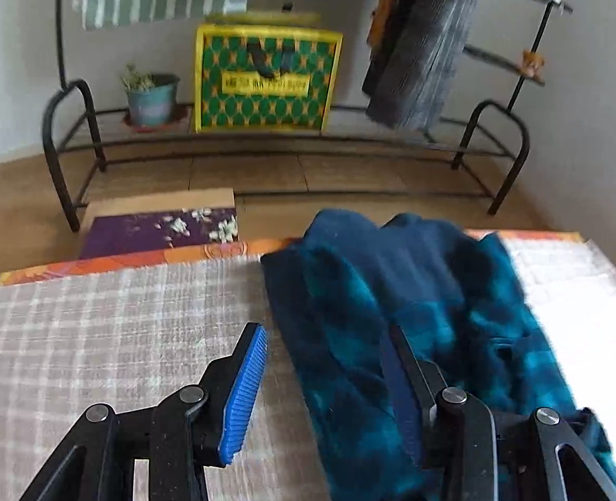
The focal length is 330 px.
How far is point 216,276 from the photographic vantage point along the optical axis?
0.352m

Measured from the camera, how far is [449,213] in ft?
3.477

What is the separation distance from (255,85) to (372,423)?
27.66 inches

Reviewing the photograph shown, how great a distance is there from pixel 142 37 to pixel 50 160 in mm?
470

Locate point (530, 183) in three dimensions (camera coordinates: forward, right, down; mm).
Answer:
(1231, 1036, -318)

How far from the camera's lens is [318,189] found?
0.989 m

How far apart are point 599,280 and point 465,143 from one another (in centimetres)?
86.7

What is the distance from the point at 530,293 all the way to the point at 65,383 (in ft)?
1.975

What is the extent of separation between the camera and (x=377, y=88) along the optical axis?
2.254 ft

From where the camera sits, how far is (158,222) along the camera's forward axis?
58.4cm

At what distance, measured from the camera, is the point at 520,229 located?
3.581 feet

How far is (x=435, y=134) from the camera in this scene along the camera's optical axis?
3.351ft

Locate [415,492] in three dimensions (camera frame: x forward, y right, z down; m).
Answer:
(0.188, 0.081, 0.188)

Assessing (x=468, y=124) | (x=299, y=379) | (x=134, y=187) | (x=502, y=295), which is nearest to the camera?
(x=299, y=379)

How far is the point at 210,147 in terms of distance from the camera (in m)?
1.072

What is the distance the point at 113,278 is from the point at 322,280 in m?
0.249

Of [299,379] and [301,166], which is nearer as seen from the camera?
[299,379]

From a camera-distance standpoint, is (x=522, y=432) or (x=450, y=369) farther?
(x=450, y=369)

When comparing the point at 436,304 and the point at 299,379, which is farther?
the point at 436,304

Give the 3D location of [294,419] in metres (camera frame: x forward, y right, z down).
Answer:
(0.249, -0.013, 0.144)

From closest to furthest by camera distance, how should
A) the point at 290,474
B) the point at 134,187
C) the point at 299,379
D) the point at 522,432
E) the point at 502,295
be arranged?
1. the point at 522,432
2. the point at 290,474
3. the point at 299,379
4. the point at 502,295
5. the point at 134,187

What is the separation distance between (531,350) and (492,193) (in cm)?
104.3

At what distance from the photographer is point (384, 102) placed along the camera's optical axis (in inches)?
26.94
